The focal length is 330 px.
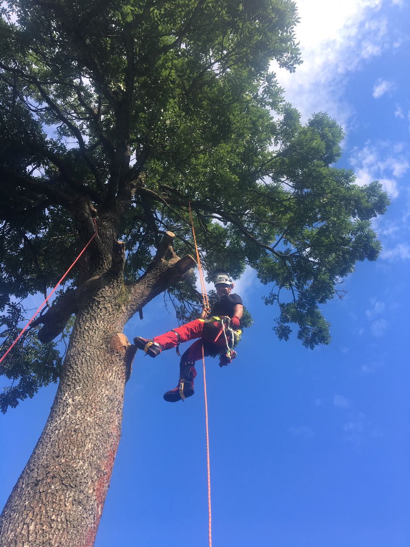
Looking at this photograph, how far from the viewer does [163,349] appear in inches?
148

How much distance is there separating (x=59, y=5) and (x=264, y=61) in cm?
320

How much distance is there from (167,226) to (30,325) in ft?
14.8

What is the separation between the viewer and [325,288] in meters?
7.60

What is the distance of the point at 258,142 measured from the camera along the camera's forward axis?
6.70 m

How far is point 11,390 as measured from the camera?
6.80m

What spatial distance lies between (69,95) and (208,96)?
3.93m

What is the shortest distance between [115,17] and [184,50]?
115 centimetres

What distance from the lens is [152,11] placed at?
4895 millimetres

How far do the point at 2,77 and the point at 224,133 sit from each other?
435 cm

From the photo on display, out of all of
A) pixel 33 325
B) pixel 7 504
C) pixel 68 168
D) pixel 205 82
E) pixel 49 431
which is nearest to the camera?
pixel 7 504

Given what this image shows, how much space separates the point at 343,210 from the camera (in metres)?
7.32

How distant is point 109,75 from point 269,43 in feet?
8.87

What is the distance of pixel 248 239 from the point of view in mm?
7875

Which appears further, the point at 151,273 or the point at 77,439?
the point at 151,273

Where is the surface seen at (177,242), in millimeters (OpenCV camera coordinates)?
(-729, -808, 8617)

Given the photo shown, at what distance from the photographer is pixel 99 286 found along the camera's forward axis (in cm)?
434

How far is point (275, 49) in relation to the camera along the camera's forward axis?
5.35 m

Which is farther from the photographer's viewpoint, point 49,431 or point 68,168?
point 68,168

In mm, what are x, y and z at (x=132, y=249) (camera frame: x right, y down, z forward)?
(-1910, -622, 8539)

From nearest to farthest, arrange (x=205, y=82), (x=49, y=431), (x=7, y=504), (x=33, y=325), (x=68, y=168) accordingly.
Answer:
(x=7, y=504) < (x=49, y=431) < (x=33, y=325) < (x=205, y=82) < (x=68, y=168)

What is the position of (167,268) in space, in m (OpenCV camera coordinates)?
(-0.58, -0.08, 5.05)

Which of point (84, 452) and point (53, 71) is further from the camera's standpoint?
point (53, 71)
